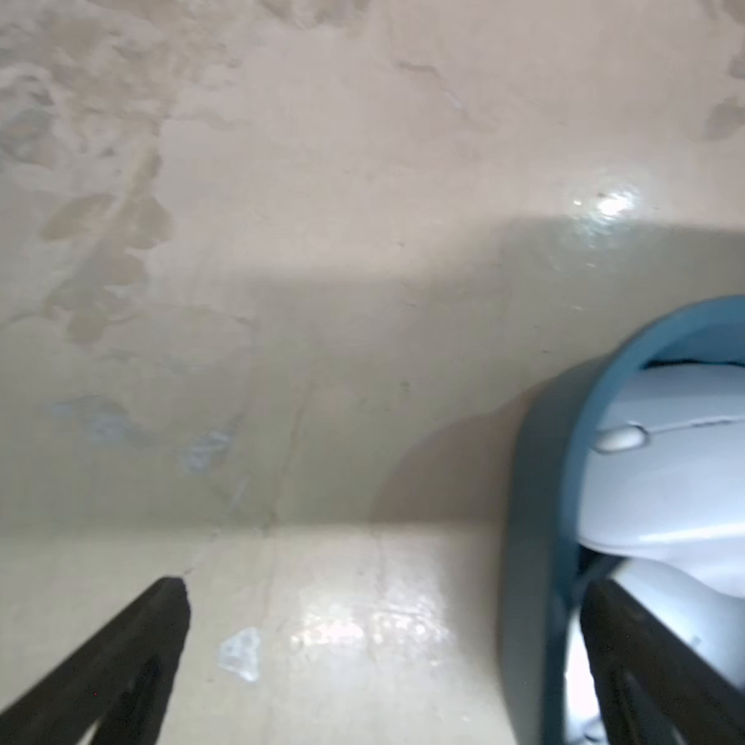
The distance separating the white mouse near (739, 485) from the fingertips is 3.6 inches.
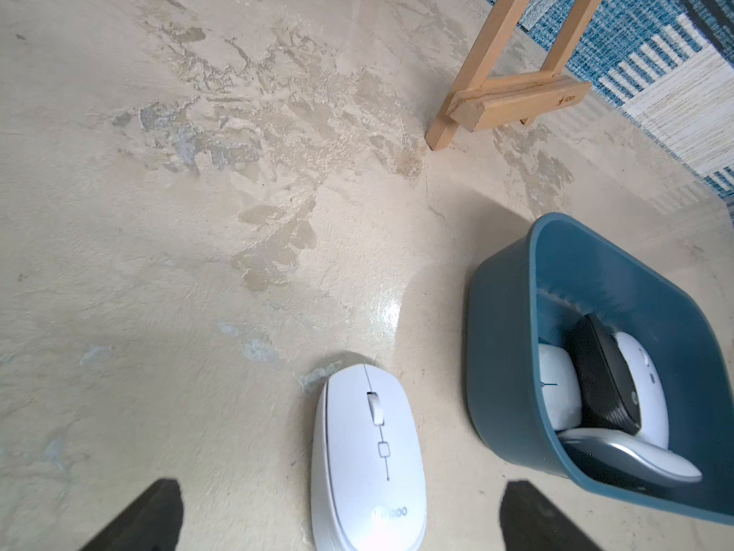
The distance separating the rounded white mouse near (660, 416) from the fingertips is 13.5 inches.
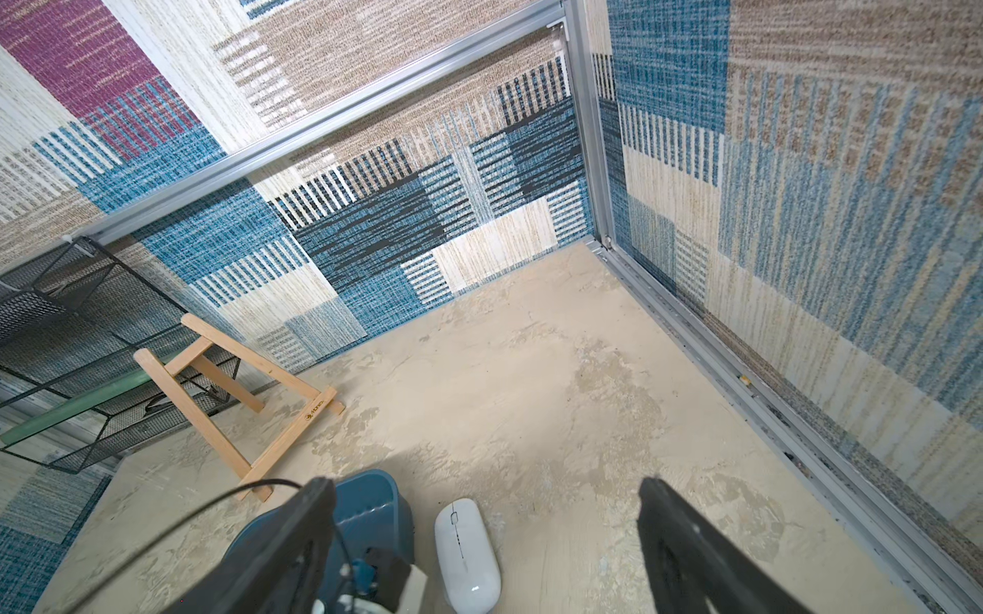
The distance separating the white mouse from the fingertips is 13.5 inches.
